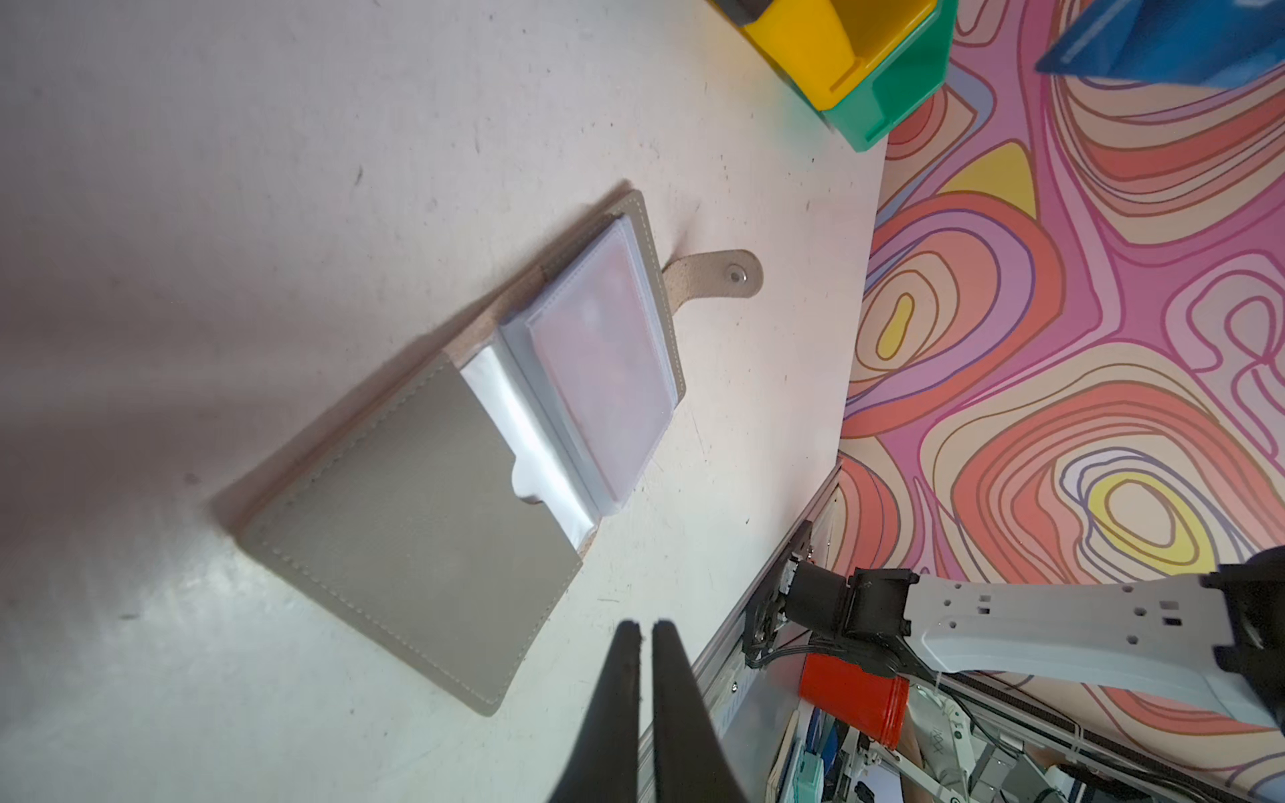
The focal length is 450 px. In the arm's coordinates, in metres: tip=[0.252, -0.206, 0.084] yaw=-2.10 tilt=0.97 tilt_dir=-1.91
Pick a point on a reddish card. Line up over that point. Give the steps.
Reddish card: pixel (597, 362)
Going straight down, the gripper lands at: (445, 536)
Offset right in the image ≈ 0.061 m
Offset up in the image ≈ 0.038 m
Image right, in the arm's axes = (cos(yaw), sin(yaw)) = (cos(-2.10), sin(-2.10)) = (-0.505, -0.863)
Image up, in the arm's axes = (-sin(yaw), cos(yaw)) = (0.863, -0.505)
Move = offset right × image right + offset up × image up = 0.061 × (-0.505, -0.863) + 0.038 × (0.863, -0.505) = (0.002, -0.072) m
New position = tip + move = (0.252, -0.206) + (0.002, -0.072) = (0.254, -0.278) m
Distance to move = √(0.002² + (-0.072)²) = 0.072 m
Lined up before moving (within 0.02 m)? 0.072 ≥ 0.02, so no
